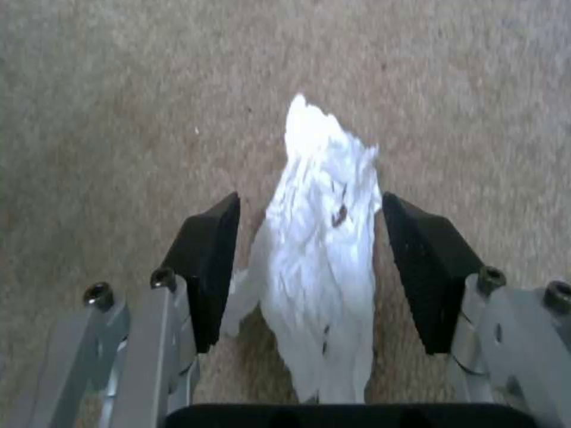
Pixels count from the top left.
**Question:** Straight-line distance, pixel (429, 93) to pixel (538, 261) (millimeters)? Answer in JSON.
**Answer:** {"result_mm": 80}

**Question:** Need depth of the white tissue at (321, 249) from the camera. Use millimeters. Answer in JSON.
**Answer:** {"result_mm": 121}

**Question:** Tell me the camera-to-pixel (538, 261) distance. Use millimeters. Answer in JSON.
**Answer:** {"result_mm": 130}

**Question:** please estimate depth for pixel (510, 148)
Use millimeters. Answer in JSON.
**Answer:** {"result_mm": 147}

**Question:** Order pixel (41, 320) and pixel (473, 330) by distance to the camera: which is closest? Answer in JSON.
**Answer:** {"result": "pixel (473, 330)"}

